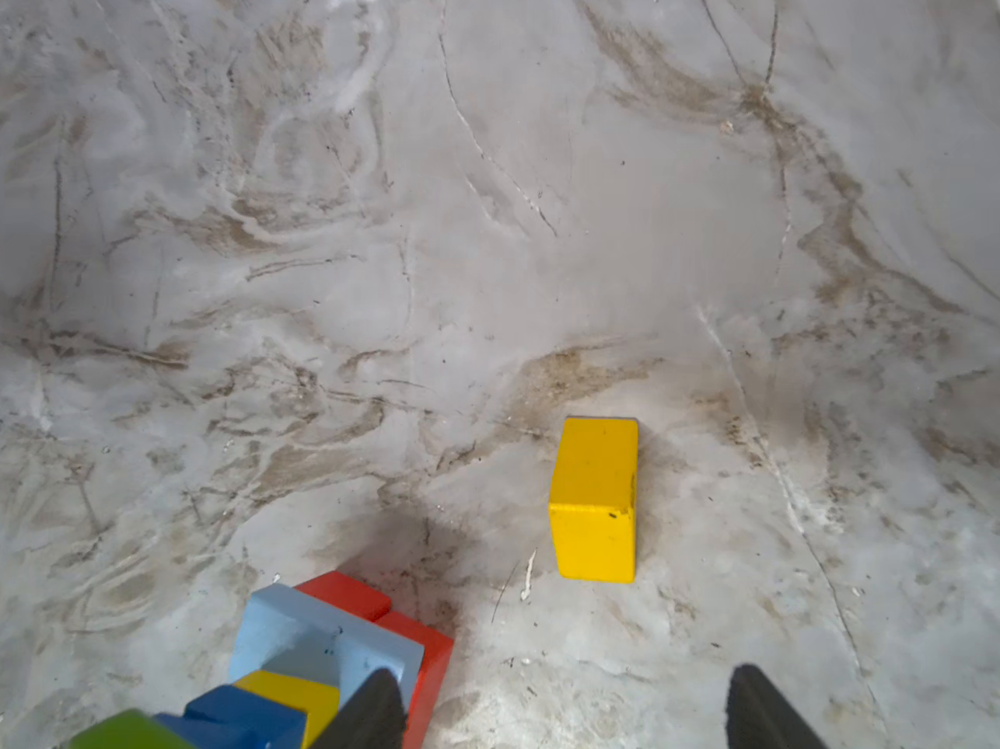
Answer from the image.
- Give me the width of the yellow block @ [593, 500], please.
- 1.2 inches.
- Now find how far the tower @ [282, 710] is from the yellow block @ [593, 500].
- 4.3 inches.
